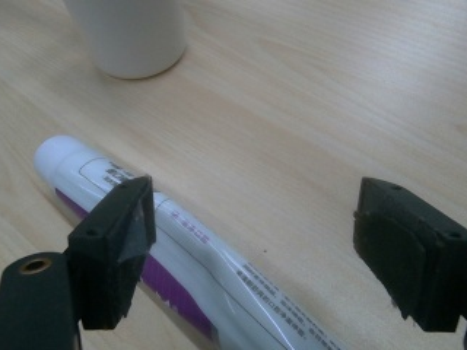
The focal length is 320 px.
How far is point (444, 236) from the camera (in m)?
0.064
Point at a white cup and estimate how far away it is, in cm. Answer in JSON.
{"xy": [130, 28], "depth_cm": 19.0}
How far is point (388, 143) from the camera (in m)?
0.183
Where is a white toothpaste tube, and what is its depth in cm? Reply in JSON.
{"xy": [202, 277], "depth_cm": 11.7}
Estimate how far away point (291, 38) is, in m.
0.241
